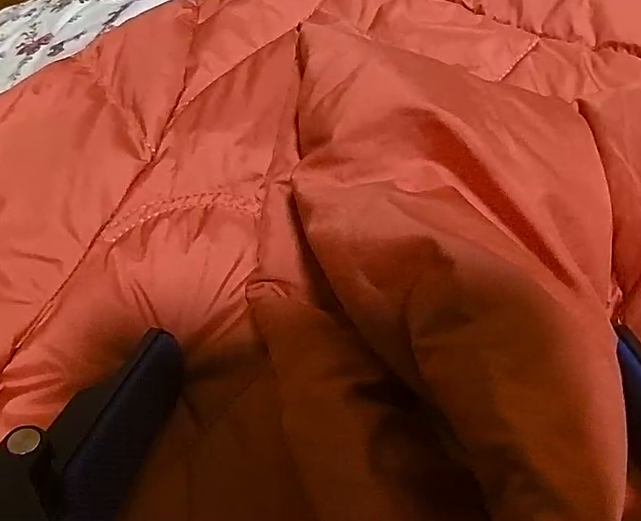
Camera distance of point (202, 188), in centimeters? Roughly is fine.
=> About 13 centimeters.
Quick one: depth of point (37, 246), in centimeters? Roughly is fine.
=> About 13 centimeters.
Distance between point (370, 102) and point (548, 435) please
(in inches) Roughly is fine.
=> About 3 inches.
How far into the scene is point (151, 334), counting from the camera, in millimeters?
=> About 106 millimeters.
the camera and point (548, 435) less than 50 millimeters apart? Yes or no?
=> No.
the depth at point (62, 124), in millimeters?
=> About 157 millimeters.
